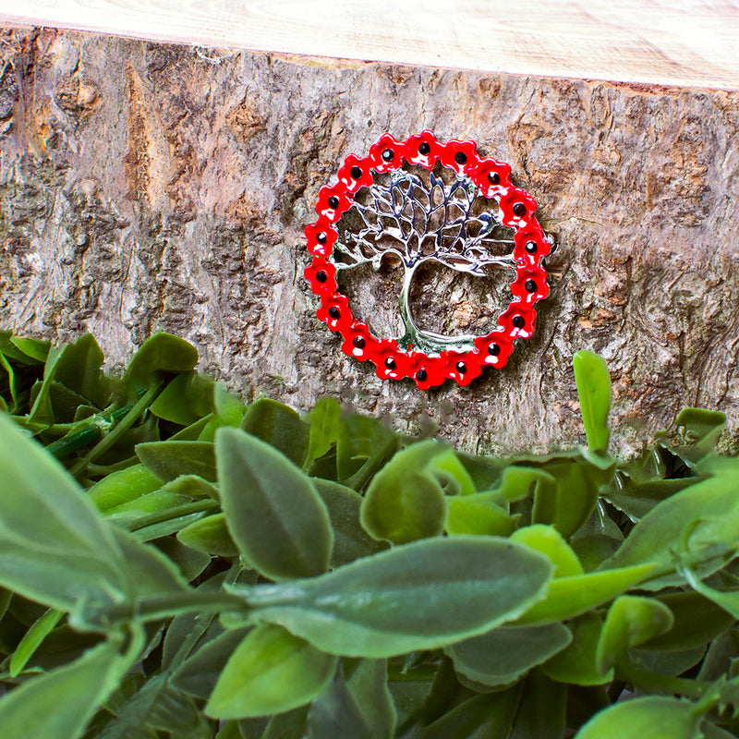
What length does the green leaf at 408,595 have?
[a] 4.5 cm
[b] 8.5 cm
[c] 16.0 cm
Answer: a
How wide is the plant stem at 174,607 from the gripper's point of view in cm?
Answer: 0.3 cm
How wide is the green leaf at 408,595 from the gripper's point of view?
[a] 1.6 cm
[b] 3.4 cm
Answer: a
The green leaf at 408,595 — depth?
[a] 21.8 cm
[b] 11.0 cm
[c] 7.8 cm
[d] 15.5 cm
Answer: d
